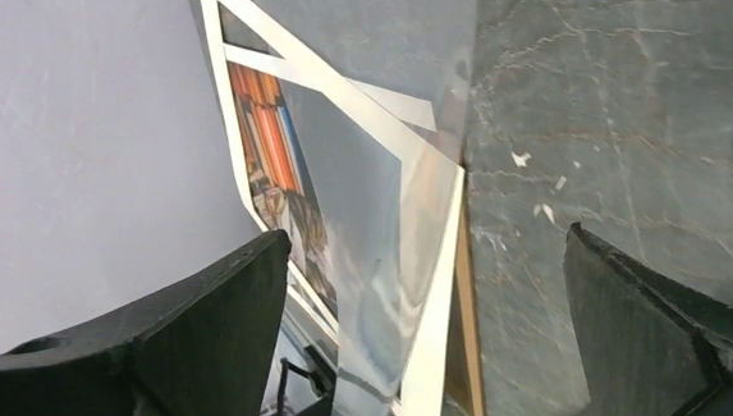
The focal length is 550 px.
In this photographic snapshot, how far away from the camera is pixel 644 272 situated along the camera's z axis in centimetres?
10.4

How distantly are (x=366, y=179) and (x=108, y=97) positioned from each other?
1.457 feet

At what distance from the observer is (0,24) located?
60.0cm

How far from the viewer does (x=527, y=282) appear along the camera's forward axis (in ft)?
0.832

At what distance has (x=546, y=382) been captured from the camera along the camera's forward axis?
271 millimetres

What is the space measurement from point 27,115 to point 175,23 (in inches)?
7.42

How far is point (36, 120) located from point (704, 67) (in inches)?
26.89

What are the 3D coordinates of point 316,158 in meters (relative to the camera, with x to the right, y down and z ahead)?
(-0.037, -0.039, 0.433)

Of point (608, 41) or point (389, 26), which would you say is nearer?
point (608, 41)

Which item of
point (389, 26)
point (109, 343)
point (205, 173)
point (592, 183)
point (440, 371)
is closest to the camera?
point (109, 343)

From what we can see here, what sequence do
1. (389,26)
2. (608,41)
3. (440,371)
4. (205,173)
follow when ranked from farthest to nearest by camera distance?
(205,173)
(440,371)
(389,26)
(608,41)

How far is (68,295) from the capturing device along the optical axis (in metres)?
0.740

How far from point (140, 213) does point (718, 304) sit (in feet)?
2.432

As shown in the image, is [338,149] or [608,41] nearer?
[608,41]

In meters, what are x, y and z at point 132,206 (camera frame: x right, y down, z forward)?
(-0.292, -0.003, 0.736)

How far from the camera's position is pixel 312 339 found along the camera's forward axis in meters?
0.669

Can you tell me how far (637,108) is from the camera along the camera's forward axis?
0.546 ft

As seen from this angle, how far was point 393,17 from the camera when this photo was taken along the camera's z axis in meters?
0.270

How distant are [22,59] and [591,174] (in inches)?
24.89

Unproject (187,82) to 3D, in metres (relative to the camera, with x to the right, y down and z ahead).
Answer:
(-0.220, -0.157, 0.710)

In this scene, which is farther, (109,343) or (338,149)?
(338,149)

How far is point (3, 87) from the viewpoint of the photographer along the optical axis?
622 mm
